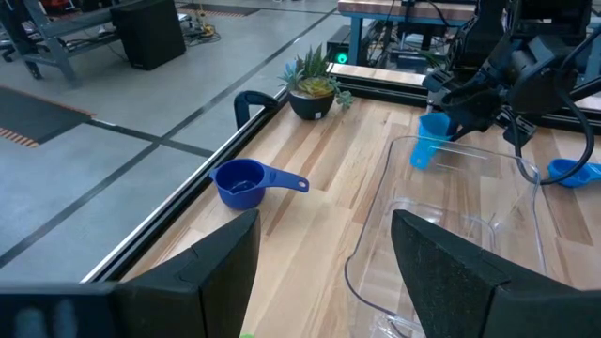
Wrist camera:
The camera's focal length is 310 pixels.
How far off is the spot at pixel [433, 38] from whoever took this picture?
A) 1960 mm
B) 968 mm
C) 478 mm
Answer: A) 1960 mm
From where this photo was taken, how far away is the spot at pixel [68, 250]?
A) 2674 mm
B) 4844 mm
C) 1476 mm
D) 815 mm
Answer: C) 1476 mm
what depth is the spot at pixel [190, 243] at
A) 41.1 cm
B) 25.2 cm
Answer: A) 41.1 cm
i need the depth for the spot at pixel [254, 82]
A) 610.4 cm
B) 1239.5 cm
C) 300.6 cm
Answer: C) 300.6 cm
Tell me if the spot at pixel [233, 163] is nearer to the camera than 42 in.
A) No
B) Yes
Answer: B) Yes
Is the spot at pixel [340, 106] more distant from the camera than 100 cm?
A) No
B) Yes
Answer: A) No
